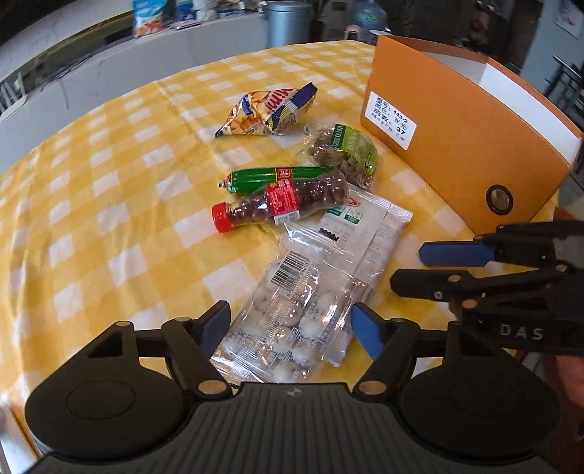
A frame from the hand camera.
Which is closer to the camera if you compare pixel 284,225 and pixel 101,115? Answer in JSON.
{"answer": "pixel 284,225"}
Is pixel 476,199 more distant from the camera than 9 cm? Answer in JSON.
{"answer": true}
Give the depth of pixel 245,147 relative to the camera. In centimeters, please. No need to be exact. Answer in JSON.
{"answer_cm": 26}
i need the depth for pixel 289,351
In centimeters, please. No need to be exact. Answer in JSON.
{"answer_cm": 15}
